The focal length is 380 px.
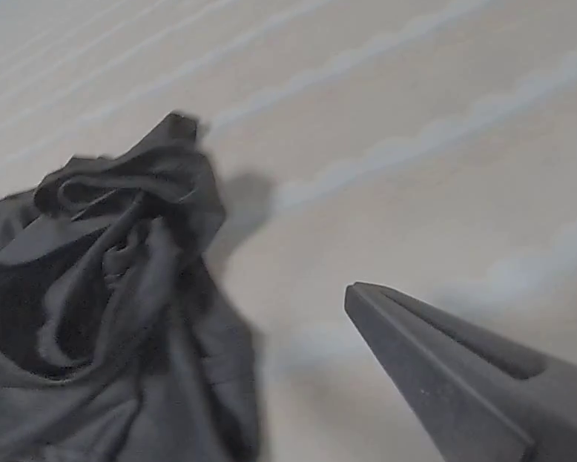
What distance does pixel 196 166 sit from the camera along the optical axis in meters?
0.18

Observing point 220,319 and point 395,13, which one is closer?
point 220,319

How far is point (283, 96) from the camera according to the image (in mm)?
238

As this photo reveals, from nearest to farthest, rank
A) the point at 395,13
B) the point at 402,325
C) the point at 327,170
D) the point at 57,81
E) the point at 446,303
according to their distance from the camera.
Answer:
1. the point at 402,325
2. the point at 446,303
3. the point at 327,170
4. the point at 395,13
5. the point at 57,81

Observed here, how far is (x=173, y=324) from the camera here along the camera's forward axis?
0.592 ft

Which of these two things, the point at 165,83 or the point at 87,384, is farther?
the point at 165,83

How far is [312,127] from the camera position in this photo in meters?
0.22

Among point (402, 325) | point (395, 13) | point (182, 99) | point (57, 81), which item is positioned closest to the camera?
point (402, 325)

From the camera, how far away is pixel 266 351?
0.573 feet

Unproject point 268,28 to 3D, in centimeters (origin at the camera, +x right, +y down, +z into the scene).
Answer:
(-0.9, -15.4, 27.6)

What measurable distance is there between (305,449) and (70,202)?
15.2 centimetres

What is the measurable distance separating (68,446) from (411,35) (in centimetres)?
29.3

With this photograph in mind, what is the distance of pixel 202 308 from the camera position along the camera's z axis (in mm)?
187

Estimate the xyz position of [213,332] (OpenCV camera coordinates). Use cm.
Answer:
(-3.2, 4.7, 18.0)

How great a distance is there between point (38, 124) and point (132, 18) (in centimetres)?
17.0

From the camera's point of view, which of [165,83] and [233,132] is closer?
[233,132]

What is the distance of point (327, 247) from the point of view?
0.617 ft

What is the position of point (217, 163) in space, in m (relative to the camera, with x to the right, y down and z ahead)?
(-0.042, -0.040, 0.233)

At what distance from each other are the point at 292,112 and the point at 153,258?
0.12 metres

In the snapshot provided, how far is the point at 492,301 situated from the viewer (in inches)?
6.11

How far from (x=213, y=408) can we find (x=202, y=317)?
0.04 m

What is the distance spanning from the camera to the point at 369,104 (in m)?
0.21

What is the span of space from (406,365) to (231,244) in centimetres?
12.8
